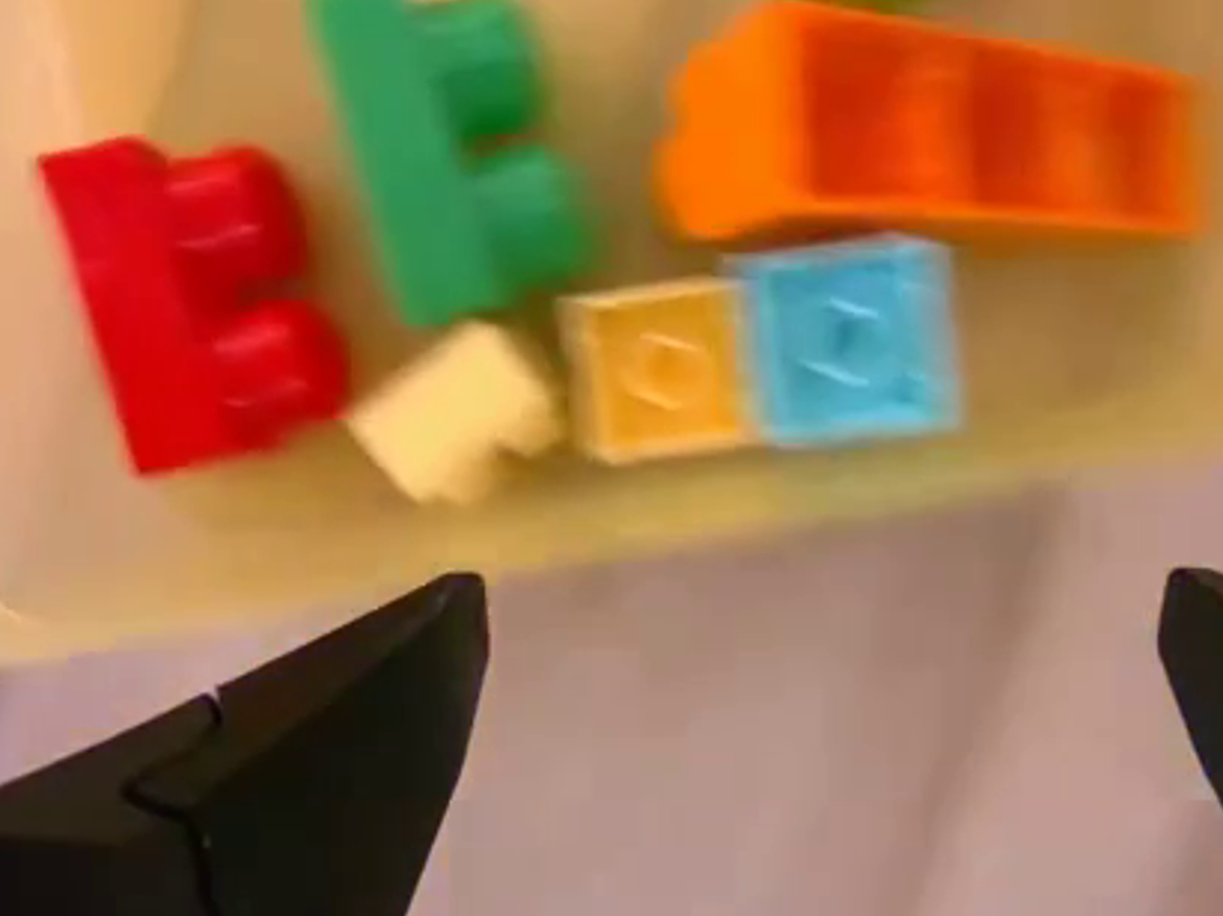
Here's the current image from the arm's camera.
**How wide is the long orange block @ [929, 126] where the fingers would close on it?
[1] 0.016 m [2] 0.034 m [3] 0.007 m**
[2] 0.034 m

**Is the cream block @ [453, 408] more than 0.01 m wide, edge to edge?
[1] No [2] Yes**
[2] Yes

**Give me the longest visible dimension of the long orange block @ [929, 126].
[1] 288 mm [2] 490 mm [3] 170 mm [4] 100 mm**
[4] 100 mm

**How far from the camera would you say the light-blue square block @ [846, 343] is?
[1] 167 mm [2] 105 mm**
[1] 167 mm

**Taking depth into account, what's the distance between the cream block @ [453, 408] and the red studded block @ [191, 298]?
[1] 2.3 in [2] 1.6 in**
[1] 2.3 in

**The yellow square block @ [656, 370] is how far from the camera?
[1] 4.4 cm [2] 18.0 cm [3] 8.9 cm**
[2] 18.0 cm

